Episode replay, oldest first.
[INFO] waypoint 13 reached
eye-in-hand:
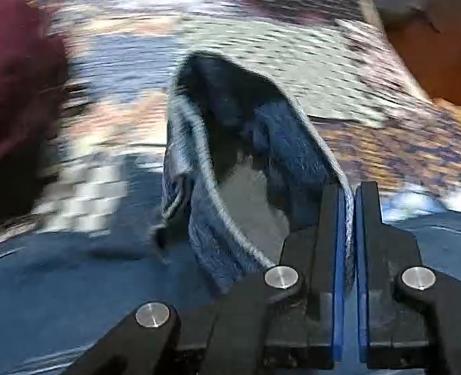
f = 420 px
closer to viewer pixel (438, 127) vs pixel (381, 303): pixel (381, 303)
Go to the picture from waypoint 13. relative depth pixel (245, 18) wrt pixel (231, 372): 19.7in
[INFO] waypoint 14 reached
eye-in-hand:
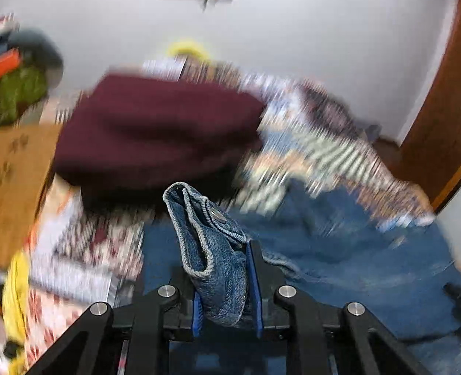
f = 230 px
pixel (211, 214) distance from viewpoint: 4.2in
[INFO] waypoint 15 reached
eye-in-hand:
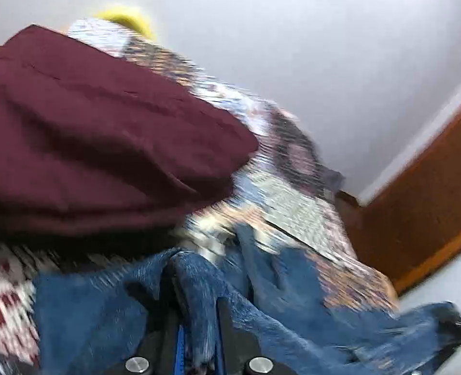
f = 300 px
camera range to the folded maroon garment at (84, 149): 7.0in
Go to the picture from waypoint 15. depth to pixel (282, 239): 18.2in
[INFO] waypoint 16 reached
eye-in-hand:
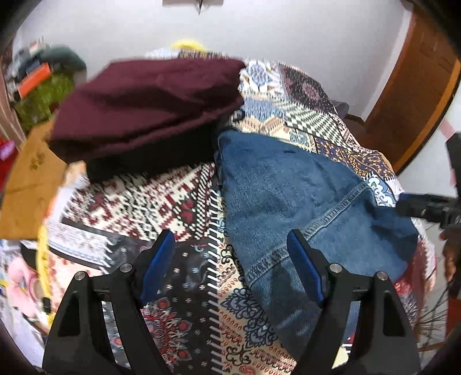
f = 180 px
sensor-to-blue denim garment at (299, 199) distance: 7.5in
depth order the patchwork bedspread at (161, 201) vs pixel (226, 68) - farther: the patchwork bedspread at (161, 201)
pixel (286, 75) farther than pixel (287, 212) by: 15.1in
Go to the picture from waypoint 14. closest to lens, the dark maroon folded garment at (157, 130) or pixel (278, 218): the dark maroon folded garment at (157, 130)
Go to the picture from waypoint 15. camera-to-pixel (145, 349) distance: 3.0in
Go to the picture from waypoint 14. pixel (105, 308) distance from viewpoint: 2.4in
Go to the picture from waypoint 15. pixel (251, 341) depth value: 3.4in
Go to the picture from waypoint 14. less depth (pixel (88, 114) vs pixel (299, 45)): pixel (88, 114)
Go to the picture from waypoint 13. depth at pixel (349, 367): 11.2in
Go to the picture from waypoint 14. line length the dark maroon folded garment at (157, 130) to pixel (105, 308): 7.6in
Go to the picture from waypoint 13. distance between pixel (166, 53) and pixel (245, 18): 6.7in
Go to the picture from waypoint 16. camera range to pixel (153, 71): 7.1in
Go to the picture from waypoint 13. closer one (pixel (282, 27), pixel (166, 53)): pixel (166, 53)
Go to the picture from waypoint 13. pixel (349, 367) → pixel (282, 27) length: 18.6in
